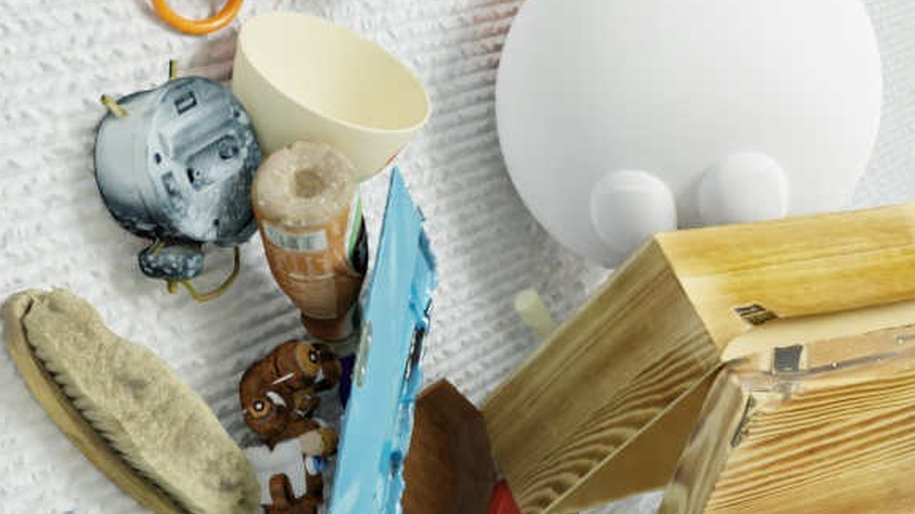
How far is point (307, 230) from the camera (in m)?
0.812
